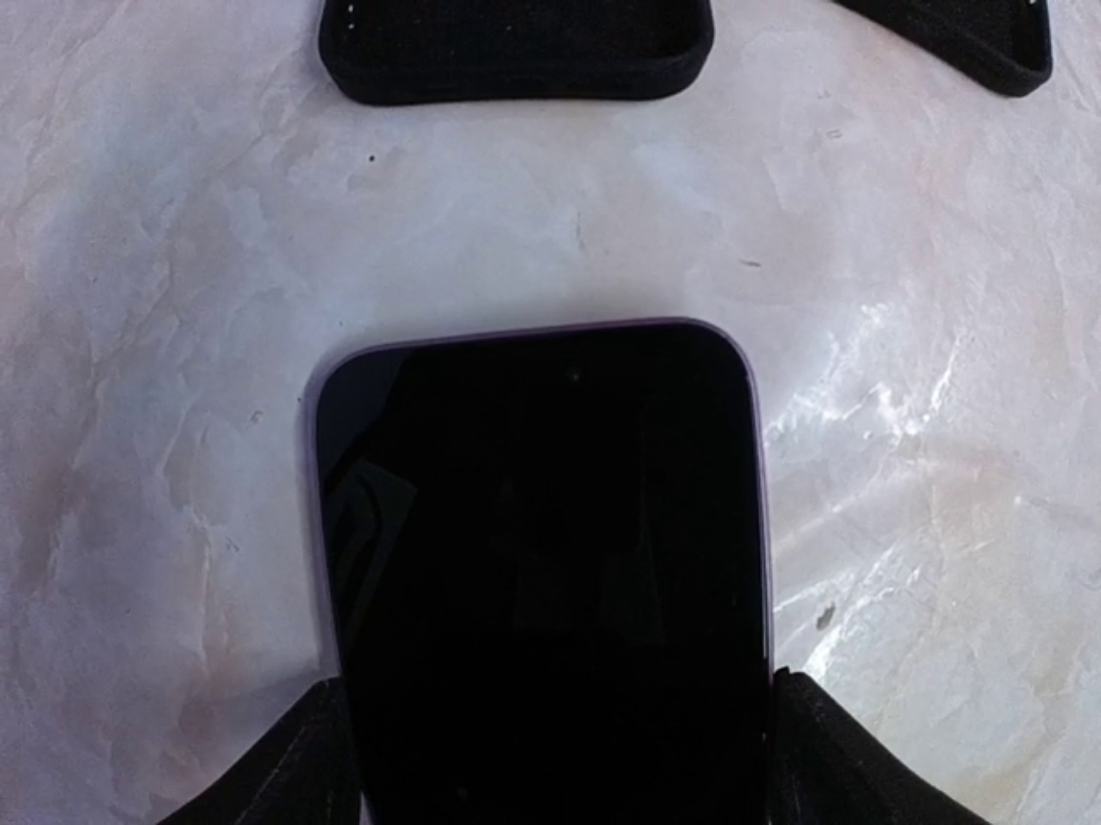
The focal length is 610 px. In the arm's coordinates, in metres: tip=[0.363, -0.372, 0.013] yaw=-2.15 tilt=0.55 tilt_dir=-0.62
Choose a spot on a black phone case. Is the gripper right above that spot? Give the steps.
Black phone case: pixel (391, 52)
Spot straight below the gripper: (559, 714)
Error right in the picture ~ -0.030 m
Error up in the picture ~ 0.123 m
Picture right, in the arm's axes = (cos(yaw), sin(yaw)) = (cos(-2.15), sin(-2.15)) = (-0.547, -0.837)
Picture up, in the arm's axes = (-sin(yaw), cos(yaw)) = (0.837, -0.547)
Move = error right * picture right + error up * picture up = -0.030 * (-0.547, -0.837) + 0.123 * (0.837, -0.547) = (0.119, -0.042) m
Target = tip + move = (0.363, -0.372) + (0.119, -0.042) = (0.482, -0.414) m
Distance to move = sqrt(0.119**2 + (-0.042)**2) = 0.126 m
Lined up (within 0.02 m)? 0.126 >= 0.02, so no
